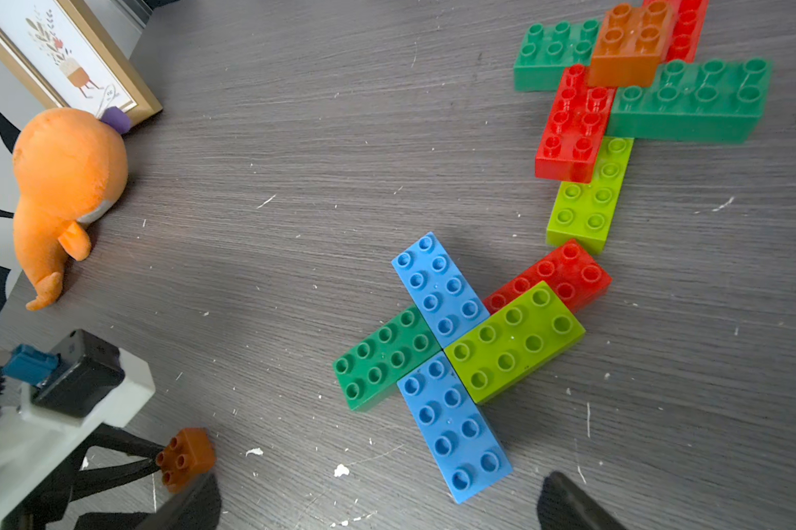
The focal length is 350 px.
Q1. How far is the orange brick at (x=630, y=38) in front of your fingers, counting only the direction they point, in meters? Digits only.
A1. 0.161

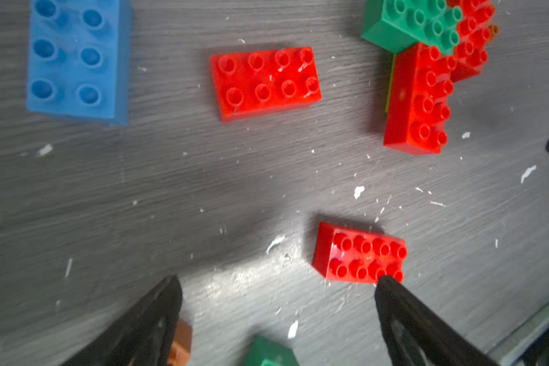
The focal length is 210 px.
Q2. How far is the loose red brick in front of your fingers, counting only the direction they point, in meters? Digits only.
A2. 0.042

